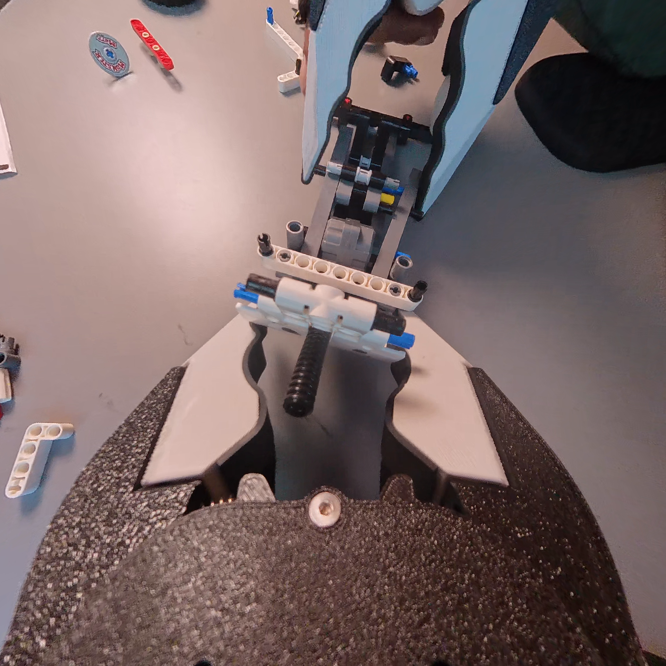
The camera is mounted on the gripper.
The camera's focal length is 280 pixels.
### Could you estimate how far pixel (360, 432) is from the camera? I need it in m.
Around 0.157m.

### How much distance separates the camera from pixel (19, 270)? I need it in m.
Around 0.161m.

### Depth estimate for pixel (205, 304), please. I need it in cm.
Around 16.9cm.

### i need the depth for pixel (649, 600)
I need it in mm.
Around 148mm.

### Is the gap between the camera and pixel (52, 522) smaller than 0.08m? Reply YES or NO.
NO.

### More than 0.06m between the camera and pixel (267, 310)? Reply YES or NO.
YES.

